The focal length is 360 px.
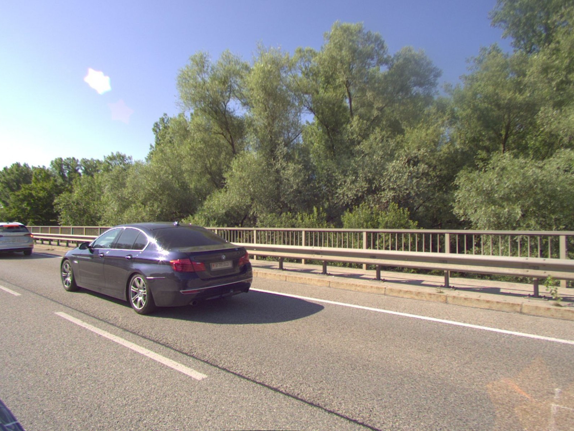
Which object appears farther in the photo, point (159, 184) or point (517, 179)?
point (159, 184)

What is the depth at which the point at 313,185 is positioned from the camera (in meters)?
21.7

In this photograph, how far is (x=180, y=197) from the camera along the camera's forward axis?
2390cm

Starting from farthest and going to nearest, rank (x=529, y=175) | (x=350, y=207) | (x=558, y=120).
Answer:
(x=350, y=207)
(x=558, y=120)
(x=529, y=175)

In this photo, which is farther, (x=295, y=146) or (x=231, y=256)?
(x=295, y=146)

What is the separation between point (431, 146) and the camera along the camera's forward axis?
20.3 metres

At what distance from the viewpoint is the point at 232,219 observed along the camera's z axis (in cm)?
2262

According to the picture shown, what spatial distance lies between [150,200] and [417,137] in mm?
18008

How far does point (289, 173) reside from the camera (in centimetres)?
2031

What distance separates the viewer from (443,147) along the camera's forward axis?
20.6 meters

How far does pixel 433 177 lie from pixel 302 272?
49.6ft

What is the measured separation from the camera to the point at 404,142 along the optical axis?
77.1 feet

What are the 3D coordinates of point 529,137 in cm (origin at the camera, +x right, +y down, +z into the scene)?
(1736, -546, 2675)

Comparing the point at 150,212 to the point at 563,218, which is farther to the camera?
the point at 150,212

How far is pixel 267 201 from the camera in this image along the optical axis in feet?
76.9

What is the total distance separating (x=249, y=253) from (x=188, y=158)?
21.0 metres

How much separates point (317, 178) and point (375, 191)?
507 centimetres

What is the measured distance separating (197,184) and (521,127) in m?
22.5

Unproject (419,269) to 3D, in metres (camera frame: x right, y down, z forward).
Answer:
(2.42, 0.96, 6.69)

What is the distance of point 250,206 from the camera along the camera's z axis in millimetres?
23070

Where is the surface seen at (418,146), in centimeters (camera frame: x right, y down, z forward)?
(744, -383, 2075)

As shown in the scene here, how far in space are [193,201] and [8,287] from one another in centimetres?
1513

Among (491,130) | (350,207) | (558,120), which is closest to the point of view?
(558,120)
